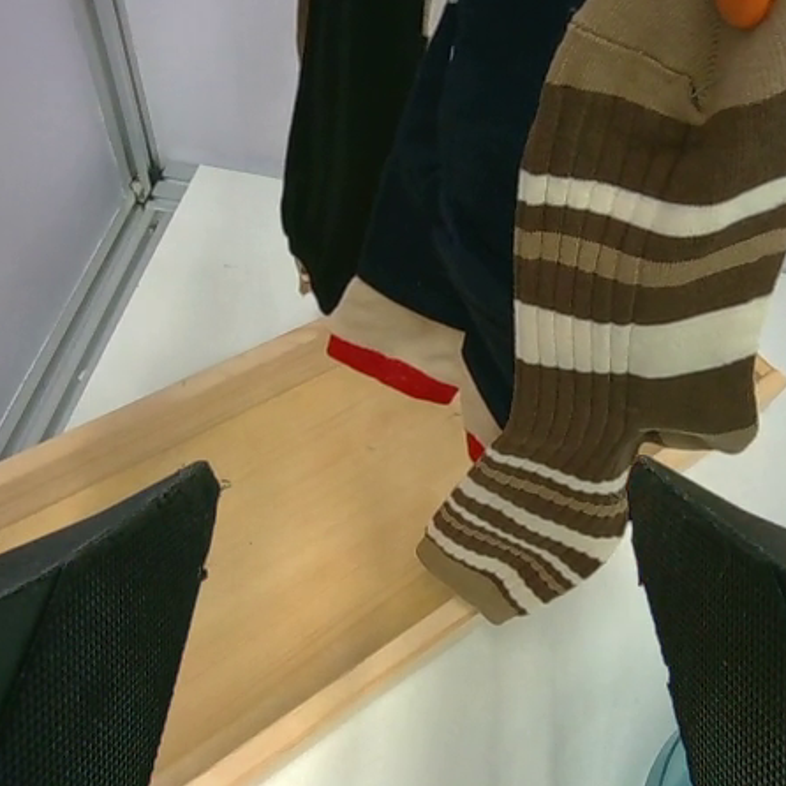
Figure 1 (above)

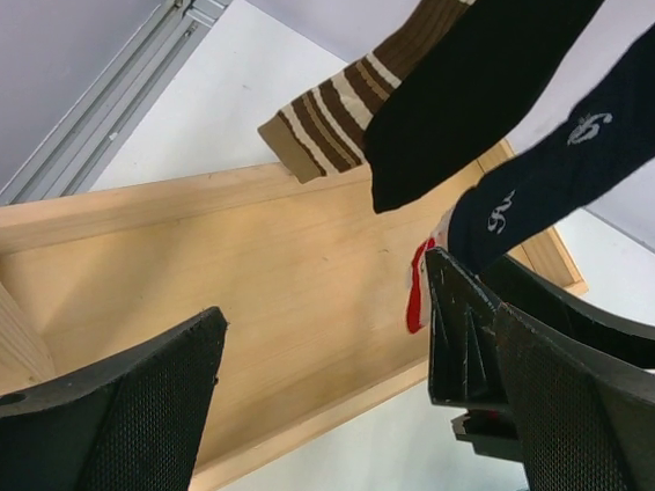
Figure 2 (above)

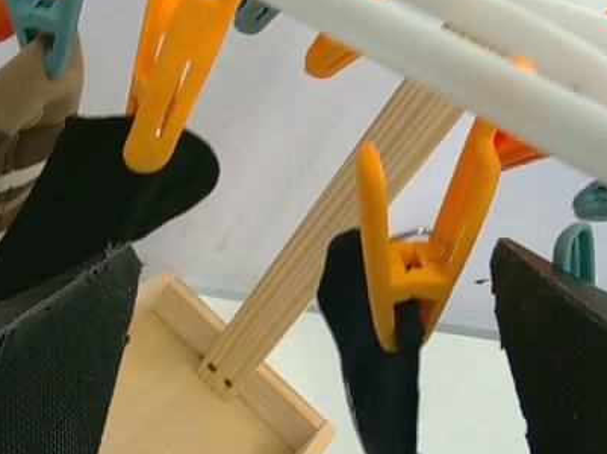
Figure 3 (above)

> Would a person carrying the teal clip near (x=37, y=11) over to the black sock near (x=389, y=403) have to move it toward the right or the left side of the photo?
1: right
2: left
1
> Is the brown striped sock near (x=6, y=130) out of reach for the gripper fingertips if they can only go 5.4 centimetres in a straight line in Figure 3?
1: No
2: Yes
2
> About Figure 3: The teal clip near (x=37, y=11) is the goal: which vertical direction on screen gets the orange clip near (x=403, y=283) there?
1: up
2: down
1
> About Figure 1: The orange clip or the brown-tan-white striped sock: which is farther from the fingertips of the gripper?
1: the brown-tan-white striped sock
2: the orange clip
2
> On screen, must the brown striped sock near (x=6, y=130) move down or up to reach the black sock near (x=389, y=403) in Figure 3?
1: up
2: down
2
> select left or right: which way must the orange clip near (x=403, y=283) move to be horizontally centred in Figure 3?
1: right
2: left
2
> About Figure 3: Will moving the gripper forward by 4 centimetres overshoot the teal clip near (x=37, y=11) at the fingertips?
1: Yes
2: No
2
